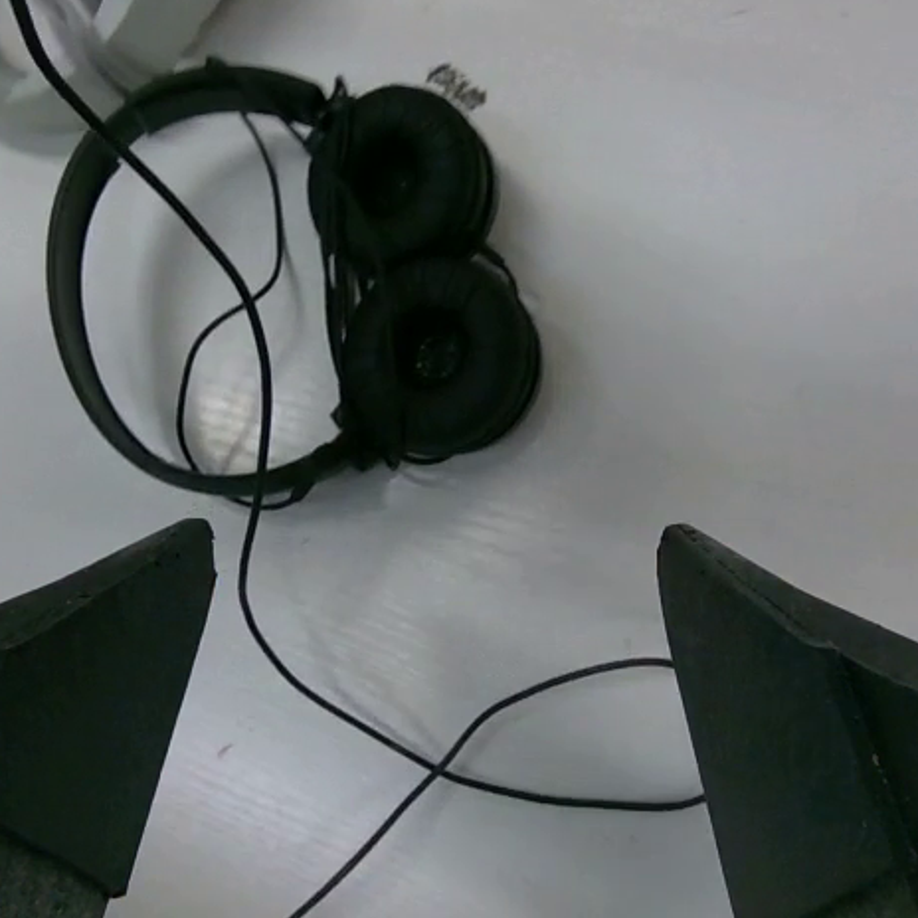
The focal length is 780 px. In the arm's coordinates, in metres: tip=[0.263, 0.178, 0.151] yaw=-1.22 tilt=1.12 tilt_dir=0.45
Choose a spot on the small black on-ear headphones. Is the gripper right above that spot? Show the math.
Small black on-ear headphones: at (430, 327)
Going straight down, the gripper lands at: (520, 582)
Error right in the picture ~ -0.024 m
Error up in the picture ~ 0.082 m
Picture right, in the arm's axes = (cos(yaw), sin(yaw)) = (cos(-1.22), sin(-1.22)) = (0.344, -0.939)
Picture up, in the arm's axes = (-sin(yaw), cos(yaw)) = (0.939, 0.344)
Move = error right * picture right + error up * picture up = -0.024 * (0.344, -0.939) + 0.082 * (0.939, 0.344) = (0.069, 0.051) m
Goal = tip + move = (0.263, 0.178) + (0.069, 0.051) = (0.332, 0.229) m
Distance to move = sqrt(0.069**2 + 0.051**2) = 0.086 m
Lined up (within 0.02 m)? 0.086 >= 0.02, so no
